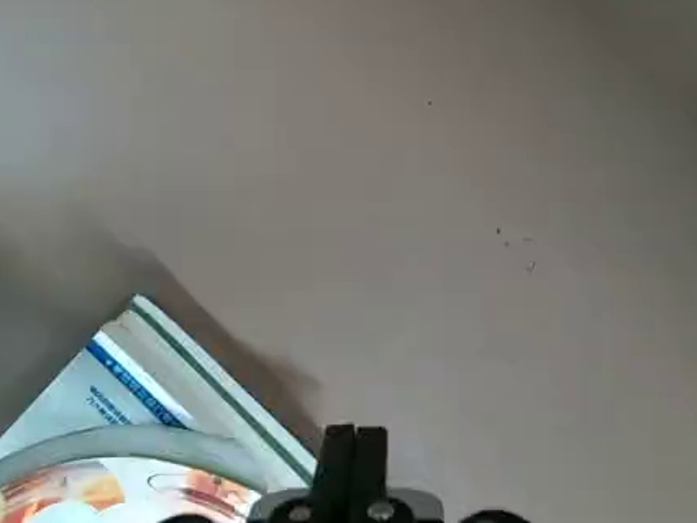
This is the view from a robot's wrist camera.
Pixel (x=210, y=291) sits 41 centimetres from the camera.
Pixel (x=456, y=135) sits 35 centimetres from the camera.
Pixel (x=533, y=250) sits 35 centimetres from the camera.
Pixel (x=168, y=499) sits 38 centimetres from the camera.
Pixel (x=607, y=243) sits 34 centimetres from the camera.
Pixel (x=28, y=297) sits 44 centimetres from the camera.
